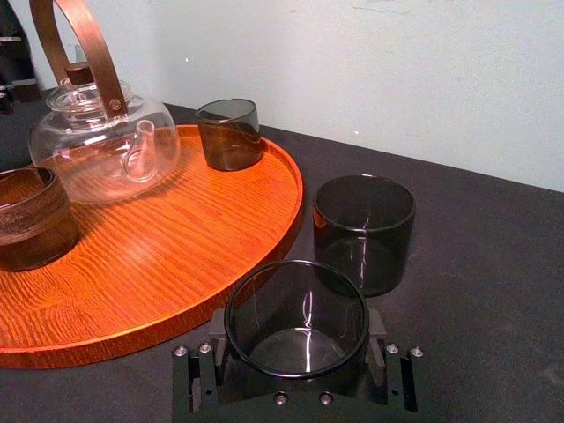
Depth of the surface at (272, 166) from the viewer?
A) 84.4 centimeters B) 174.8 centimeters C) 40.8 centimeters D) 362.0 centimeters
C)
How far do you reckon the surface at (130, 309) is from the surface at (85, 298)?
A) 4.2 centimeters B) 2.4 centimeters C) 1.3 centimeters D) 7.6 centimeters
A)
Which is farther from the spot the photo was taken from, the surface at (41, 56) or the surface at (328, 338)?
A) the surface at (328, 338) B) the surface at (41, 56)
B)
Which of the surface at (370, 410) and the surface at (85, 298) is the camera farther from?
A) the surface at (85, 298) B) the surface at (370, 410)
A)
